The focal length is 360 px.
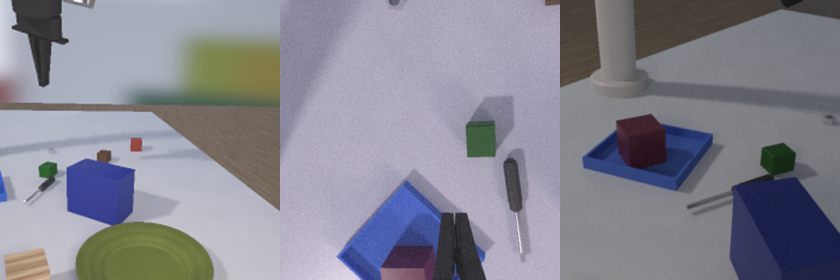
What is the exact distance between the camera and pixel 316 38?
0.354 metres

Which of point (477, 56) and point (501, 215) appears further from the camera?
point (501, 215)

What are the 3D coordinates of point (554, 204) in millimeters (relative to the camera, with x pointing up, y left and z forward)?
(-60, -126, 331)

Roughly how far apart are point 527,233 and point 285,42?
0.304m

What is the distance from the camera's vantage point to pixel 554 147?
32.1 centimetres

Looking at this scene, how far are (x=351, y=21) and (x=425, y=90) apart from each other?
0.316ft

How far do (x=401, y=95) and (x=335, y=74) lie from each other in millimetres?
70

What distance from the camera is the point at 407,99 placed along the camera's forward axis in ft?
1.132

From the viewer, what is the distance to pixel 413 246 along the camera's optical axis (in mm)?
372

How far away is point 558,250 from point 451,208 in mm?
110

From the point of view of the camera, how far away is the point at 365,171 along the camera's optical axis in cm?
37.2

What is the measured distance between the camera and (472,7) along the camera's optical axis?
0.313m

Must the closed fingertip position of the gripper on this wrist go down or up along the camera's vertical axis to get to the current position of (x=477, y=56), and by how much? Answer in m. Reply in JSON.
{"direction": "up", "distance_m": 0.114}

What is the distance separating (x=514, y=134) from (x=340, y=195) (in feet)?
0.630

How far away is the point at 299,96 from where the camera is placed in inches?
14.64

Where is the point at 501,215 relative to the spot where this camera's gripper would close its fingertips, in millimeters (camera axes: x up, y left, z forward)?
(-35, -64, 185)

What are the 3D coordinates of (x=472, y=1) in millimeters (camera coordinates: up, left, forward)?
(122, -46, 312)

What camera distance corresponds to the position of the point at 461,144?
341 millimetres

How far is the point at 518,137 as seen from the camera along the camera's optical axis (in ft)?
1.072

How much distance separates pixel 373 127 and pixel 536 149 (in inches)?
6.22

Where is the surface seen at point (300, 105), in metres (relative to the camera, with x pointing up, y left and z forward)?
(0.036, 0.123, 0.374)
